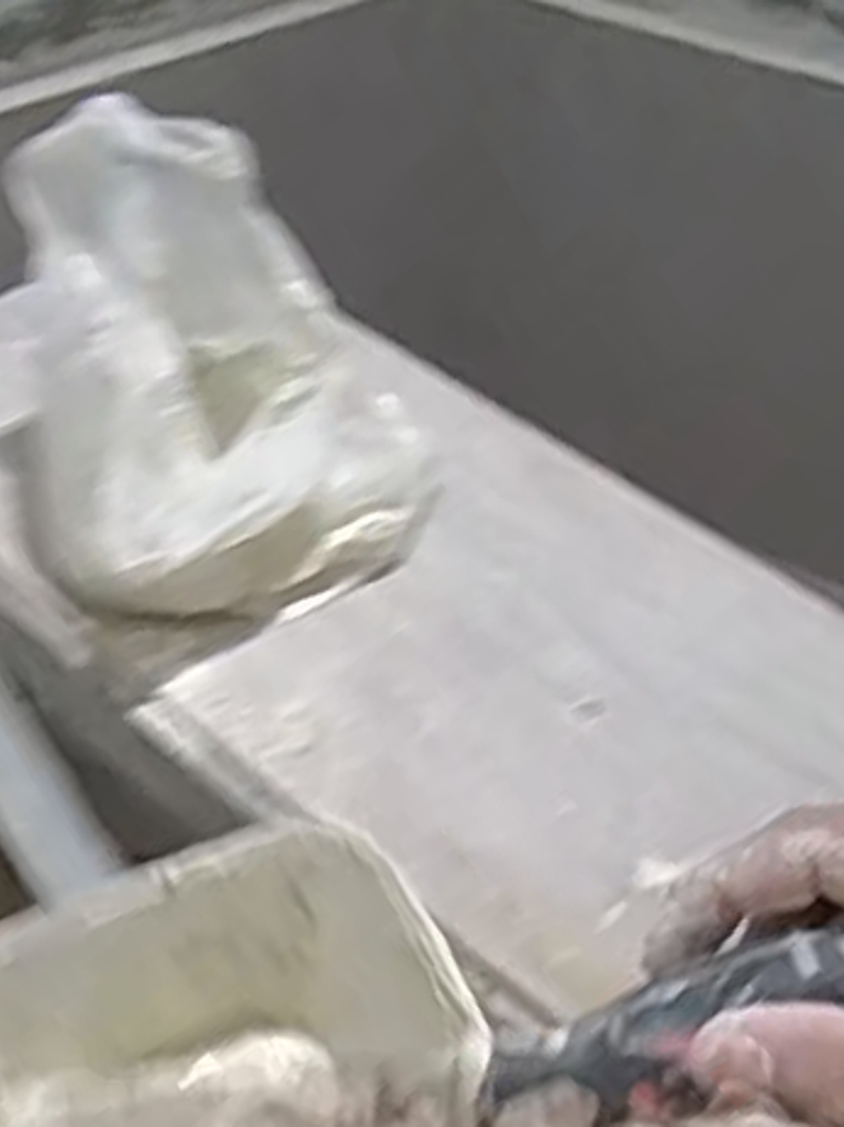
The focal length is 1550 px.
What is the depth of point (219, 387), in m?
0.48
